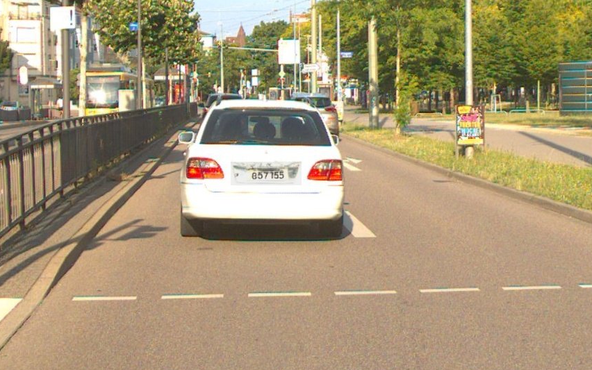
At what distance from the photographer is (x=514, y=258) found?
10.7 metres

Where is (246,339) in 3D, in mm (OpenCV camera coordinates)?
(-315, 947, 7343)

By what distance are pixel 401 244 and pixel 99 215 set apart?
380cm

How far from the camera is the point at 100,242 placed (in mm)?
11902

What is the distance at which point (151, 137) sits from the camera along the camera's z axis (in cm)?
3270

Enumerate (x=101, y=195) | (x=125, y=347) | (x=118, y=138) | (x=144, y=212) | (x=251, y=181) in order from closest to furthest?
(x=125, y=347)
(x=251, y=181)
(x=144, y=212)
(x=101, y=195)
(x=118, y=138)

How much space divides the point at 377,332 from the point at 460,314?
0.87 m

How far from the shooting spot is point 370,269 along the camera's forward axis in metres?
10.1

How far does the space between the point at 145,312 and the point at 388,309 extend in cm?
177

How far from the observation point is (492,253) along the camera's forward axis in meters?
10.9

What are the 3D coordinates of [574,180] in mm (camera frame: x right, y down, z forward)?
(4377, -69, 17467)

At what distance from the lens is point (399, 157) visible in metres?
28.9

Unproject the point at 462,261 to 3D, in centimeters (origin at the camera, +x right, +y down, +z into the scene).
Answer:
(157, 69, 1055)

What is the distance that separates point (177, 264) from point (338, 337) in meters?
3.49

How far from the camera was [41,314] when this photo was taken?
829 centimetres

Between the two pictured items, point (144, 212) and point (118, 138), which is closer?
point (144, 212)

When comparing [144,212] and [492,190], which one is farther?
[492,190]

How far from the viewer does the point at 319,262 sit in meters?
10.6

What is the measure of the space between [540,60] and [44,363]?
69837mm

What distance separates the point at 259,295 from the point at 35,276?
1991mm

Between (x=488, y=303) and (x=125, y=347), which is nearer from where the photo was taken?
(x=125, y=347)

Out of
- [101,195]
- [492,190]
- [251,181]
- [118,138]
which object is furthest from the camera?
[118,138]

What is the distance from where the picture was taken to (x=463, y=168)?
22579mm
